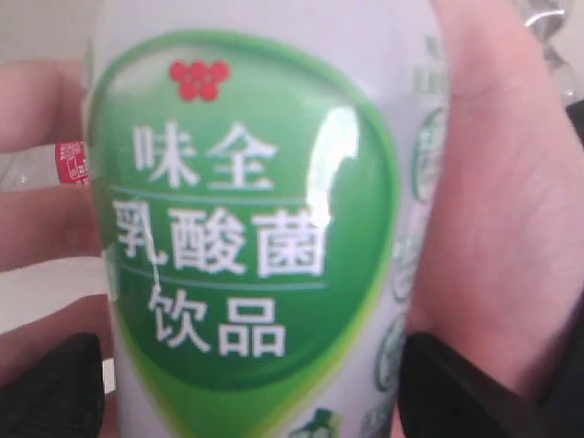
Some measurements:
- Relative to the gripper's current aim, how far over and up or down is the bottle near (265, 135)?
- 0.0in right, 2.4in up
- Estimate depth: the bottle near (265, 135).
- ~2.8in
